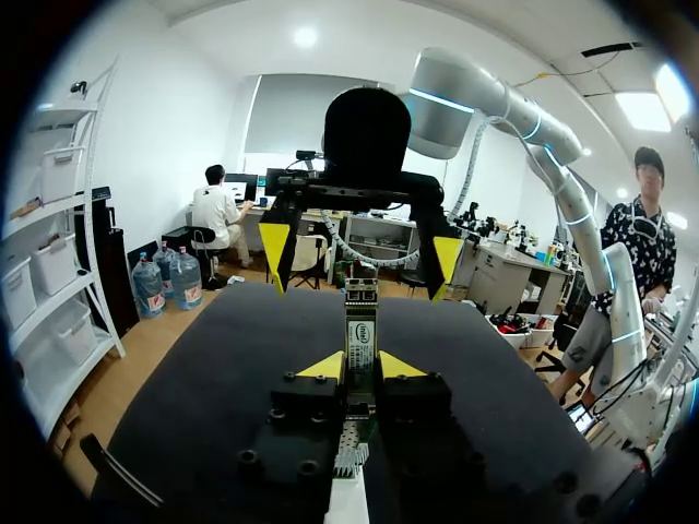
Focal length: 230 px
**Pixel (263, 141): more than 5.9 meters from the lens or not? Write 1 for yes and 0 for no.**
0

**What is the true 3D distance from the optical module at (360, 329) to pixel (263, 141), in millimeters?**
3268 millimeters

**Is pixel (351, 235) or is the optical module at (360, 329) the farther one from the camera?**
pixel (351, 235)

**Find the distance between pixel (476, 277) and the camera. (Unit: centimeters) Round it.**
193 centimeters

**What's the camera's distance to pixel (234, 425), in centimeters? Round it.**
20 centimeters

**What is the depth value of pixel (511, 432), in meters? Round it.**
0.21 meters

